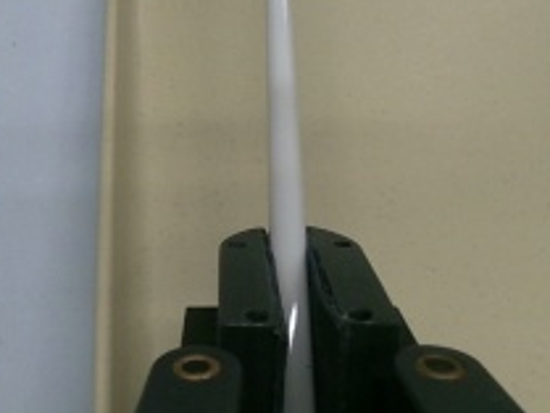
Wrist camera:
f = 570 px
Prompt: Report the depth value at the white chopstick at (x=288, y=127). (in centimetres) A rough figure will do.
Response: The camera is 13 cm from the white chopstick at (x=288, y=127).

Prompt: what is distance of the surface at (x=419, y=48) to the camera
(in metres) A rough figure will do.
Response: It's about 0.18 m away.

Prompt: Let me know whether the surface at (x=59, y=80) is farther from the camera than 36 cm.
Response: No

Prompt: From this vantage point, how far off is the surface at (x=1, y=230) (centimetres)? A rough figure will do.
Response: Roughly 12 cm from the viewpoint.

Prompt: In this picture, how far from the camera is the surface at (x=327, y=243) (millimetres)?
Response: Maybe 97 mm.

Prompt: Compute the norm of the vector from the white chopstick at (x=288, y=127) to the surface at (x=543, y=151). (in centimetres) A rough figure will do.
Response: It's about 8 cm.

